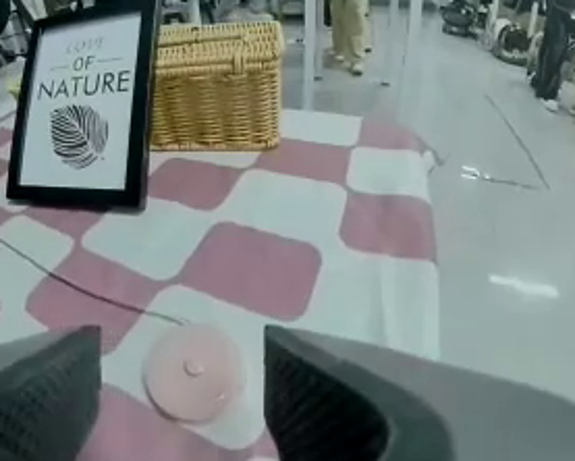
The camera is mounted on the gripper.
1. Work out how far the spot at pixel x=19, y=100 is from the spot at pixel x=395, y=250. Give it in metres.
0.365 m
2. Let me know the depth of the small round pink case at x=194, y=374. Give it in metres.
0.152 m
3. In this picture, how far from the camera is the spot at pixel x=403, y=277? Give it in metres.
0.213 m
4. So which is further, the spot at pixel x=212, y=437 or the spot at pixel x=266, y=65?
the spot at pixel x=266, y=65
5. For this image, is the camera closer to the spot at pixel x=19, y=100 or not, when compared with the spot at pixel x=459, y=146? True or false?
true
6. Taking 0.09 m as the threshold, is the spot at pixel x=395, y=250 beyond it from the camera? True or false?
true
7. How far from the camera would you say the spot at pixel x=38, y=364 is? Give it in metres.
0.067 m
